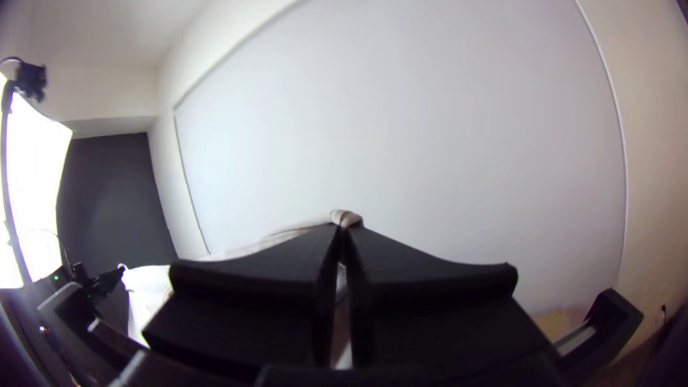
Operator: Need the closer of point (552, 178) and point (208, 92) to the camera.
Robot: Point (552, 178)
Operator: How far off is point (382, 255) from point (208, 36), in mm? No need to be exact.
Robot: 1292 millimeters
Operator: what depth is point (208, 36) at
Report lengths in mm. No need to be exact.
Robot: 958 millimeters
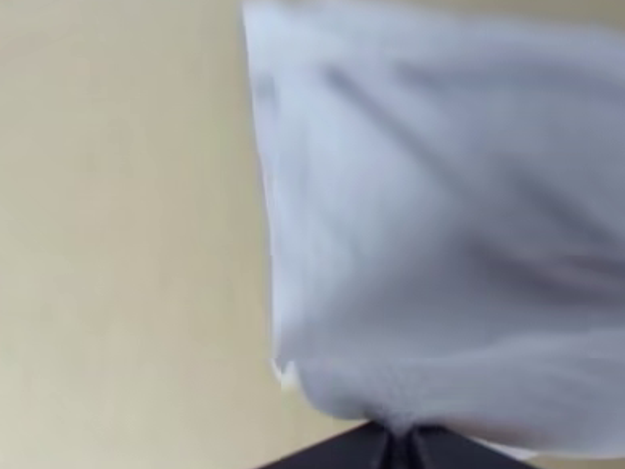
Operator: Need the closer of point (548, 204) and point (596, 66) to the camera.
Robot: Point (548, 204)
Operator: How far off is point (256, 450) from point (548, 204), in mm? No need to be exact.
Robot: 216 millimeters
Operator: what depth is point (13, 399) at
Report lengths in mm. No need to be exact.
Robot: 265 millimeters
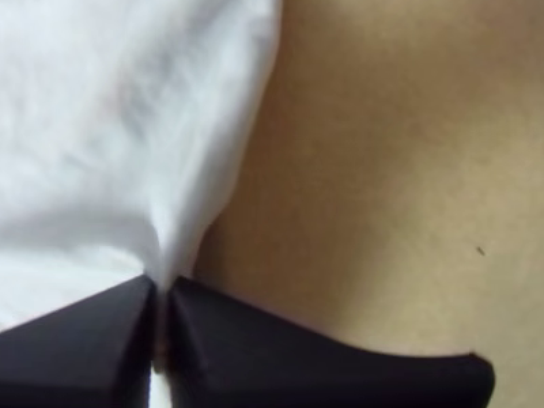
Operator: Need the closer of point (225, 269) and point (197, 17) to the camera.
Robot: Point (197, 17)
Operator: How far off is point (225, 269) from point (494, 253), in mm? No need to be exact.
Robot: 85 millimeters
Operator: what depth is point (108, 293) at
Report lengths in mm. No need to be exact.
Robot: 85 millimeters
